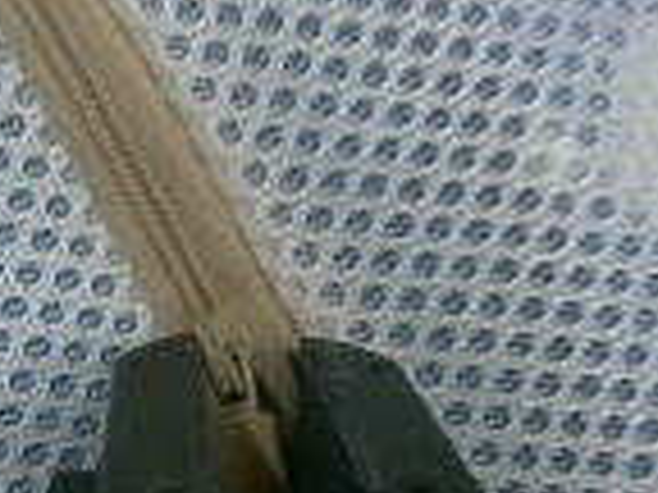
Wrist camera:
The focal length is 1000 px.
Query: How much is the distance from the zipper at [79, 66] to point [646, 440]?
Result: about 7.2 cm
Query: From where this photo was taken, how far away is the zipper at [79, 66]?
Result: about 10.0 cm
Query: What's the distance between point [38, 399] and point [281, 157]?
Result: about 3.5 cm
Query: Give the depth of point [354, 116] relative to the camera.
Result: about 10.9 cm
